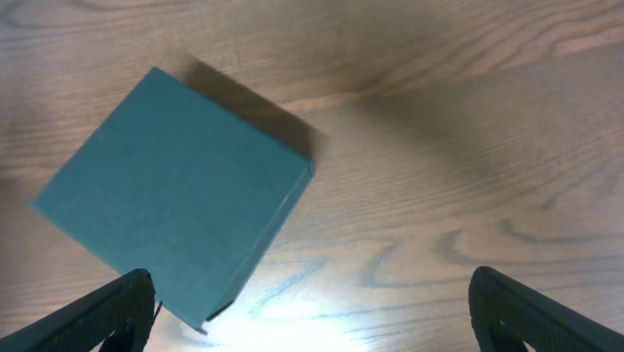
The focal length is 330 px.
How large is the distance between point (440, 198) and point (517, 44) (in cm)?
22.3

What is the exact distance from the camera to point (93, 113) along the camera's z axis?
43.2 centimetres

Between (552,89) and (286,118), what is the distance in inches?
13.02

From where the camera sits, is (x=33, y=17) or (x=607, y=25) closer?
(x=607, y=25)

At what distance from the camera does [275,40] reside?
0.43 m

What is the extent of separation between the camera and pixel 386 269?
38.0 centimetres

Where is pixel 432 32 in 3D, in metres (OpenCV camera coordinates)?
(0.156, -0.186, 0.424)

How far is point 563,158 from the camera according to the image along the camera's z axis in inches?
15.28

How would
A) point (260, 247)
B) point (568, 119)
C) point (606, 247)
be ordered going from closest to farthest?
point (260, 247) → point (606, 247) → point (568, 119)

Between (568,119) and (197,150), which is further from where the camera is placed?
(568,119)

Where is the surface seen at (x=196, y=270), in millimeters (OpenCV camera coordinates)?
(-104, 85, 293)

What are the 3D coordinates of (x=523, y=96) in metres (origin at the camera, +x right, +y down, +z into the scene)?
(0.261, -0.098, 0.403)

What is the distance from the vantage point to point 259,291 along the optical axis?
1.260 ft

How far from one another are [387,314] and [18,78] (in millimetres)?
583

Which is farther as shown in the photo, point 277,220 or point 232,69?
point 232,69

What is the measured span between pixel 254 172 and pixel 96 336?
24.6 cm

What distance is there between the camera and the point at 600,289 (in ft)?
1.19

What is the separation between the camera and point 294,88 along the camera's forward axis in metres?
0.42

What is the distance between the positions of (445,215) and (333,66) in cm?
23.2

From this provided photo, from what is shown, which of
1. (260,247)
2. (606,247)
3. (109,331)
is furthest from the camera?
(606,247)

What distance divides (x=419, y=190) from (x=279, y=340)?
0.786 ft

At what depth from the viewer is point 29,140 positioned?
431 mm

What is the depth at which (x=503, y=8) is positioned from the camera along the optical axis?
0.42m
